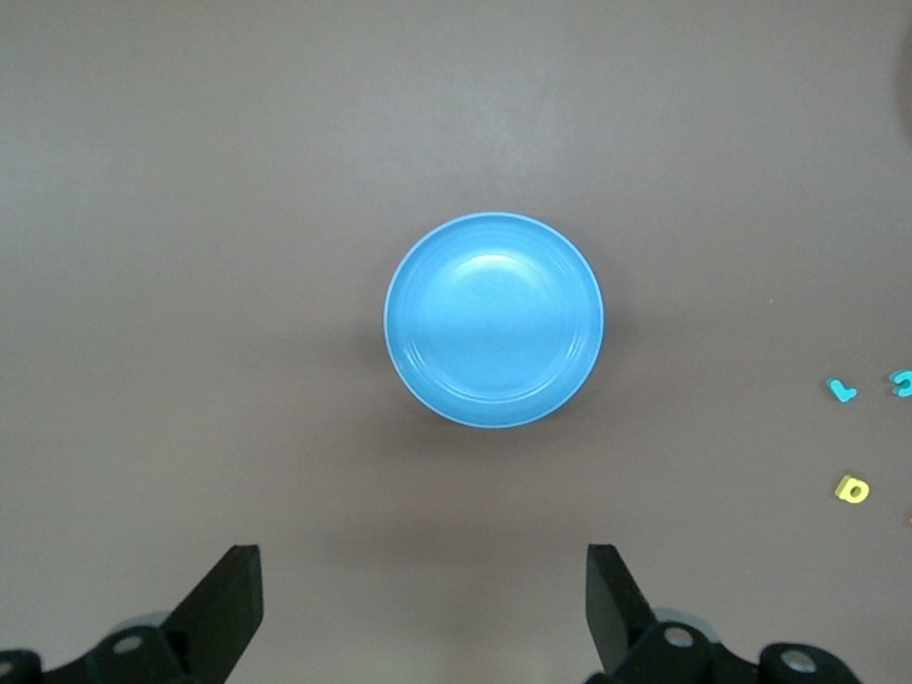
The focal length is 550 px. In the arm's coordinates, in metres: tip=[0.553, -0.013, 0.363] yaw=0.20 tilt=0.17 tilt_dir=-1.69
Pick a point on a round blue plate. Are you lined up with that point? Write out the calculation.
Round blue plate: at (495, 314)
Where the gripper would land: (470, 317)
Error right in the picture: about 0.023 m
Error up in the picture: about 0.002 m
Picture right, in the arm's axes = (cos(yaw), sin(yaw)) = (cos(0.20), sin(0.20)) = (0.980, 0.199)
Picture up, in the arm's axes = (-sin(yaw), cos(yaw)) = (-0.199, 0.980)
Move = error right * picture right + error up * picture up = 0.023 * (0.980, 0.199) + 0.002 * (-0.199, 0.980) = (0.022, 0.007) m
Goal = tip + move = (0.553, -0.013) + (0.022, 0.007) = (0.575, -0.006) m
Distance to move = sqrt(0.022^2 + 0.007^2) = 0.023 m
Lined up (within 0.02 m)? 0.023 >= 0.02, so no
